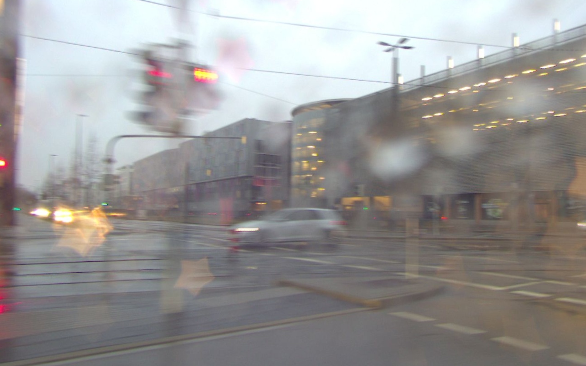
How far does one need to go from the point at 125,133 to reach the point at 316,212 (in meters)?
13.0

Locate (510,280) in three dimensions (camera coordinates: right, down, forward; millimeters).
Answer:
(4174, 1798, 8594)

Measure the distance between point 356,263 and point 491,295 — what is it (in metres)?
3.91

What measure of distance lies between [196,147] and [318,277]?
345cm

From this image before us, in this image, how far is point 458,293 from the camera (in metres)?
7.54

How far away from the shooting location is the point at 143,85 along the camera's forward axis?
5.69 meters

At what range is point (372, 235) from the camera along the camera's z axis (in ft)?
72.9

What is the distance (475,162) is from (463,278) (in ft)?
204

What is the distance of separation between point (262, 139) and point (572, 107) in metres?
52.9

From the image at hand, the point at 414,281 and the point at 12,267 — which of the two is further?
the point at 12,267

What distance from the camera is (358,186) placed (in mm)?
30968

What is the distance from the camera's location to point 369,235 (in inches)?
872

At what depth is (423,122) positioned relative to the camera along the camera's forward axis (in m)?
74.7

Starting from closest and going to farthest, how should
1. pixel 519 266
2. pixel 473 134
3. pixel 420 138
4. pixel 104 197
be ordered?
pixel 519 266
pixel 104 197
pixel 473 134
pixel 420 138

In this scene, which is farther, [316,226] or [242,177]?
[316,226]

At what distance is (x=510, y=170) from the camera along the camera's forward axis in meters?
33.0

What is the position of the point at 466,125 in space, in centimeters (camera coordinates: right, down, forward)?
(2982, -938, 7804)

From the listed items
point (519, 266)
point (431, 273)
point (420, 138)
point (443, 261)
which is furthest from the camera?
point (420, 138)

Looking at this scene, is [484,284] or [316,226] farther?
[316,226]

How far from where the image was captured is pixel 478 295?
723 centimetres

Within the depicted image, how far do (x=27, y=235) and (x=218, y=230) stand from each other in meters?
11.0

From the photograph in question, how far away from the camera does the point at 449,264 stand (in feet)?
35.7

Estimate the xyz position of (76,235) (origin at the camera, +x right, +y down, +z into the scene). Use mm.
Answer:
(-9352, 2170, 19146)
